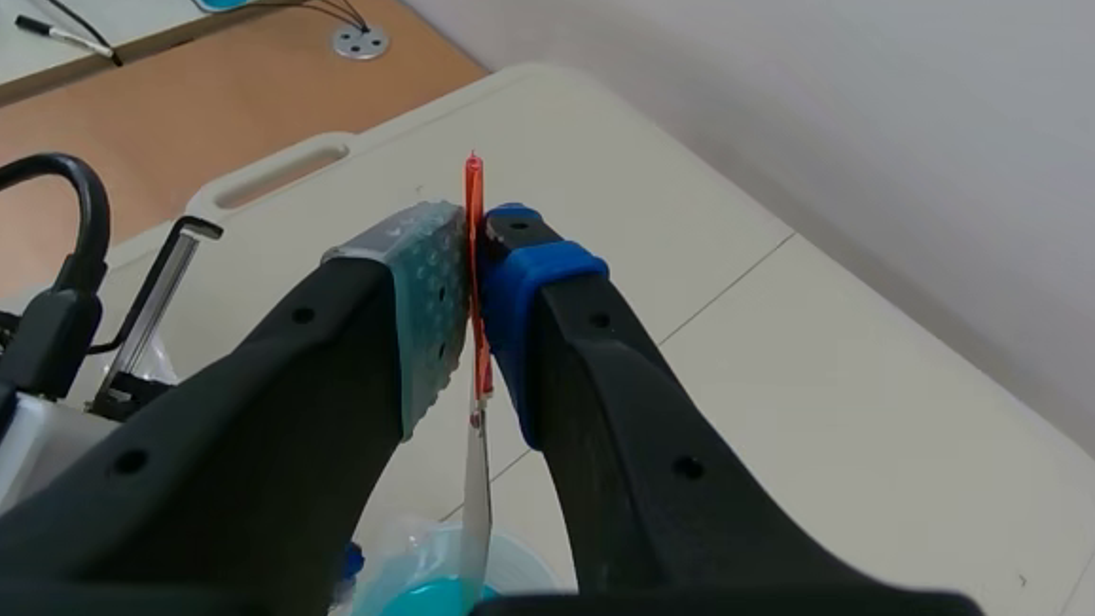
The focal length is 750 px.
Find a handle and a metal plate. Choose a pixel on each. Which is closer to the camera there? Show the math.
Handle: pixel (309, 156), depth ≈ 56.0 cm
Metal plate: pixel (351, 42), depth ≈ 99.0 cm
Compare the depths: 56.0 < 99.0
Closer: handle
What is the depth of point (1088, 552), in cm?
42.7
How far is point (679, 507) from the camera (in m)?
0.06
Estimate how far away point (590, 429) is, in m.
0.08
